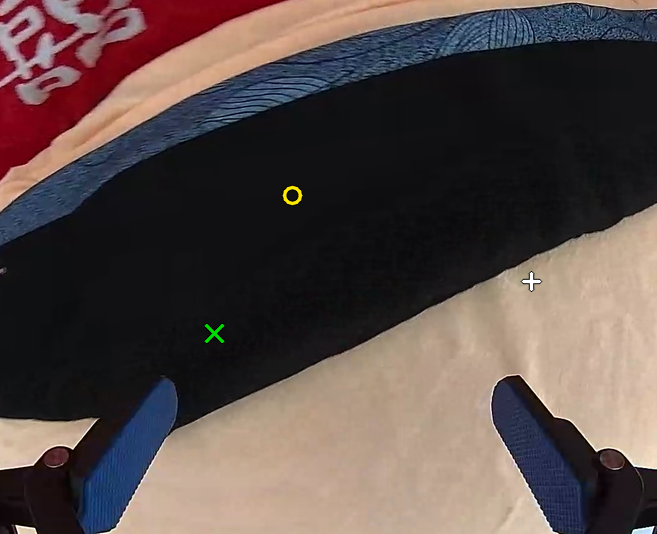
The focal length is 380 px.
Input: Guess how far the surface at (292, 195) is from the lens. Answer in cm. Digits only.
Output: 21.2
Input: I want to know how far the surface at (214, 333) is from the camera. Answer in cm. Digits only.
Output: 21.0
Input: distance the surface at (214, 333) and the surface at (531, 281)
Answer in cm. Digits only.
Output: 18.1
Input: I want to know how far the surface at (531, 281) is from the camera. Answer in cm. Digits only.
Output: 18.8
